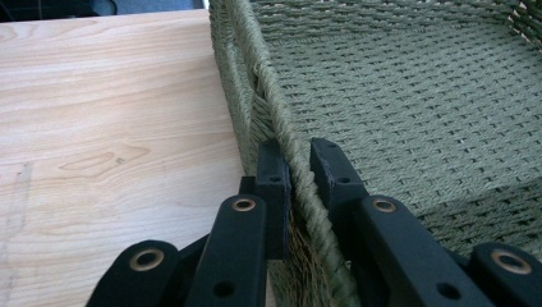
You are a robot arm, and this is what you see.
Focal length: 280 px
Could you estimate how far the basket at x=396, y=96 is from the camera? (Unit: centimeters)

24.6 cm

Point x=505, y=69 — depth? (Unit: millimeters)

281 mm

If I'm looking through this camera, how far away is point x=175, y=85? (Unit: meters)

0.257 m

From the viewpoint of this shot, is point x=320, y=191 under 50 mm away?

No

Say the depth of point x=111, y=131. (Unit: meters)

0.222 m

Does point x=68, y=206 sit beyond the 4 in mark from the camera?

Yes

